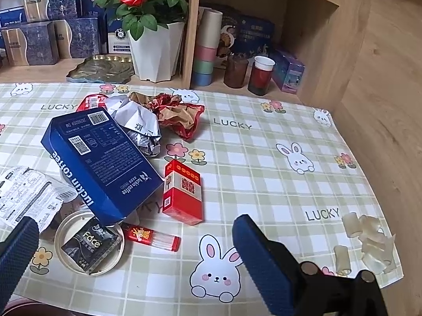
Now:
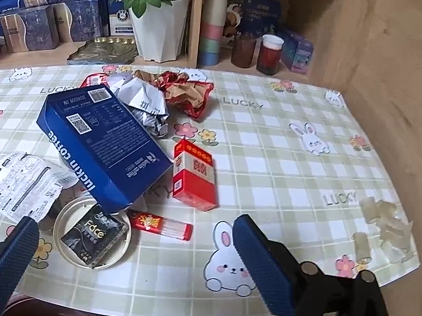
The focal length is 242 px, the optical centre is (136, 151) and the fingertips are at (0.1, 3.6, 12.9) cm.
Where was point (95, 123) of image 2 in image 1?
[94, 145]
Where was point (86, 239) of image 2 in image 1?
[84, 248]
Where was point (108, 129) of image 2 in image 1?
[106, 150]
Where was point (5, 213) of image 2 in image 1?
[9, 223]
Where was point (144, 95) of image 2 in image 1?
[139, 118]
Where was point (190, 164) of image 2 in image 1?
[179, 183]
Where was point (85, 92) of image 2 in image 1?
[85, 115]
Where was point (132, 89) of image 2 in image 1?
[128, 112]
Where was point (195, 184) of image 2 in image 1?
[183, 201]
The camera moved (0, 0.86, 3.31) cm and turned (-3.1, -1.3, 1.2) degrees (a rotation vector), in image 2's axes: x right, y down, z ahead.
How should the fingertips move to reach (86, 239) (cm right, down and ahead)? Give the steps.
Same point in image 1: (84, 248)
Lens distortion: small
With the camera's turn undone = (84, 248) rotated by (3.1, 1.3, -1.2) degrees = (93, 234)
Disparity in x = 93 - 86 = 7 px, too small to triangulate
Estimated depth ≈ 25.7 cm
Right of the camera ≈ -5.6 cm
Down from the camera ≈ 9.9 cm
Offset = (right, down, depth) - fingertips = (-5.6, 9.9, 25.7) - (0.1, 3.6, 12.9) = (-5.7, 6.3, 12.8) cm
Would the fingertips close on that exact spot? no
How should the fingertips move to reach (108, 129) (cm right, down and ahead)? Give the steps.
Same point in image 1: (106, 150)
Lens distortion: small
With the camera's turn undone = (106, 150) rotated by (3.1, 1.3, -1.2) degrees = (111, 137)
Disparity in y = 137 - 129 = 8 px, too small to triangulate
Estimated depth ≈ 28.8 cm
Right of the camera = (x - centre x) × depth / focal length = (108 - 136) × 28.8 / 242 = -3.3 cm
Down from the camera = (y - centre y) × depth / focal length = (129 - 151) × 28.8 / 242 = -2.6 cm
Offset = (right, down, depth) - fingertips = (-3.3, -2.6, 28.8) - (0.1, 3.6, 12.9) = (-3.4, -6.2, 15.9) cm
Would the fingertips close on that exact spot? no
